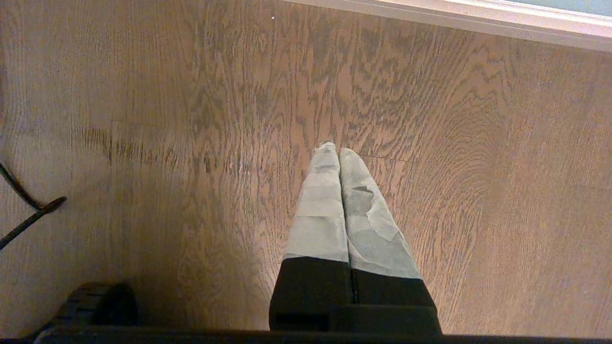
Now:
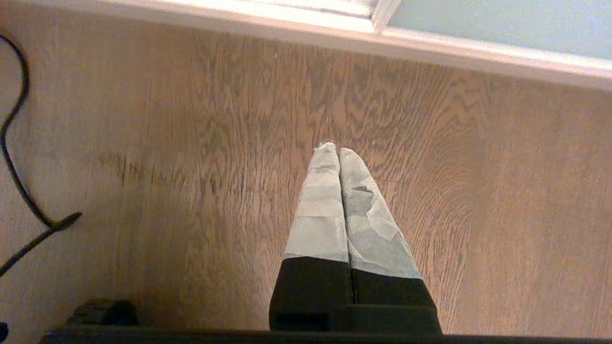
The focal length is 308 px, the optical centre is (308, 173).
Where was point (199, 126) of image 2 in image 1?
[189, 100]
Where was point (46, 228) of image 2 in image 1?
[33, 210]
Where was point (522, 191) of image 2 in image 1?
[541, 171]
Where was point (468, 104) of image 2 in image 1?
[490, 75]
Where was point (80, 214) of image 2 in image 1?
[67, 196]
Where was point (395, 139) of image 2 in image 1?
[405, 114]
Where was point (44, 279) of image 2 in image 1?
[37, 261]
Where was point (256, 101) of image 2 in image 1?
[251, 71]
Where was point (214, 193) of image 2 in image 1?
[208, 172]
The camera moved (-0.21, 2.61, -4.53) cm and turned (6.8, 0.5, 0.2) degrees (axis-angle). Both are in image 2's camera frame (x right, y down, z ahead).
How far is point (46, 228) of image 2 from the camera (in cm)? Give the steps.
Same point in image 1: (33, 210)
Lens distortion: small
Without the rotation = (33, 210) rotated by (-6.8, -0.5, -0.2) degrees = (22, 249)
Parallax in x = 22 - 46 = -24 px
Pixels from centre = 22 - 308 = -286 px
Depth = (focal length * move right - pixels from centre * move ahead) / parallax = (308 * (-0.21) - (-286) * (-4.53)) / (-24) = (-64.68 - 1295.58) / (-24) = -1360.26 / (-24) = 56.7 cm
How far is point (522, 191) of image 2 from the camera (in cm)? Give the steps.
Same point in image 1: (541, 171)
Lens distortion: small
Without the rotation = (541, 171) rotated by (-6.8, -0.5, -0.2) degrees = (538, 207)
Parallax in x = 538 - 522 = 16 px
Pixels from centre = 538 - 308 = 230 px
Depth = (focal length * move right - pixels from centre * move ahead) / parallax = (308 * (-0.21) - 230 * (-4.53)) / 16 = (-64.68 - (-1041.9)) / 16 = 977.22 / 16 = 61.1 cm
